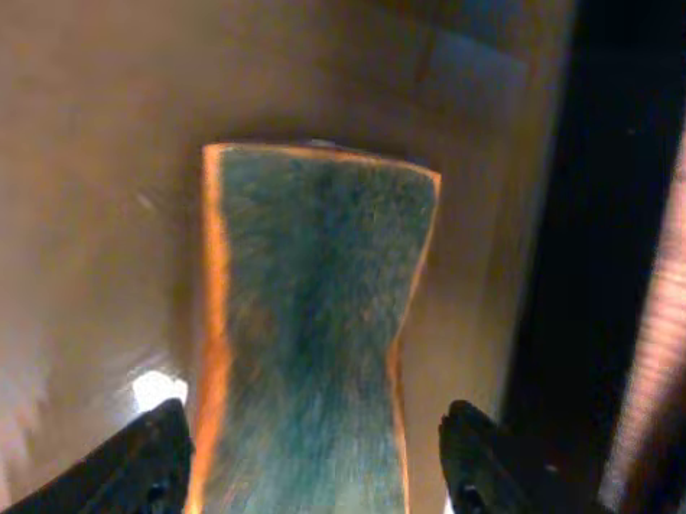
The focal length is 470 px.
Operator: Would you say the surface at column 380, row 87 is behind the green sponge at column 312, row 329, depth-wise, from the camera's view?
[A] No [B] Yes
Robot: [B]
